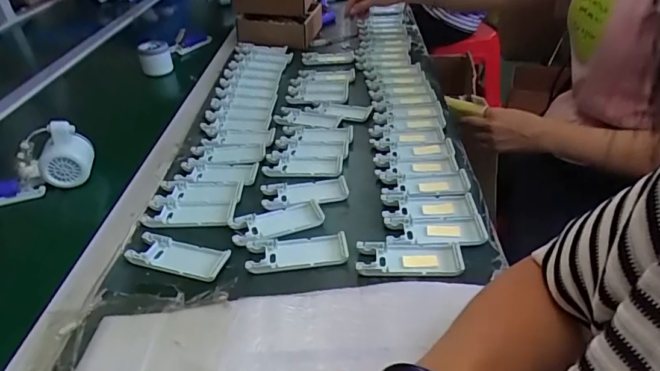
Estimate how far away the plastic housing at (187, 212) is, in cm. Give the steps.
Edges: (141, 218), (233, 215)
Real size ≈ 11.0 cm
Apparent size = sqrt((233 - 141)^2 + (218 - 215)^2) = 92 px
Focal length ≈ 450 px
Distance = focal length * real size / apparent size = 450 * 11.0 / 92 = 53.8 cm
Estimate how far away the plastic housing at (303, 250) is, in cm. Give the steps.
Edges: (245, 262), (348, 249)
Real size ≈ 11.0 cm
Apparent size = sqrt((348 - 245)^2 + (262 - 249)^2) = 104 px
Distance = focal length * real size / apparent size = 450 * 11.0 / 104 = 47.6 cm
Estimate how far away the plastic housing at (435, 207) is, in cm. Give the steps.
Edges: (382, 213), (475, 205)
Real size ≈ 11.0 cm
Apparent size = sqrt((475 - 382)^2 + (213 - 205)^2) = 93 px
Distance = focal length * real size / apparent size = 450 * 11.0 / 93 = 53.2 cm
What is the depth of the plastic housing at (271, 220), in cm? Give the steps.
Edges: (232, 236), (323, 212)
Real size ≈ 10.8 cm
Apparent size = sqrt((323 - 232)^2 + (236 - 212)^2) = 94 px
Distance = focal length * real size / apparent size = 450 * 10.8 / 94 = 51.7 cm
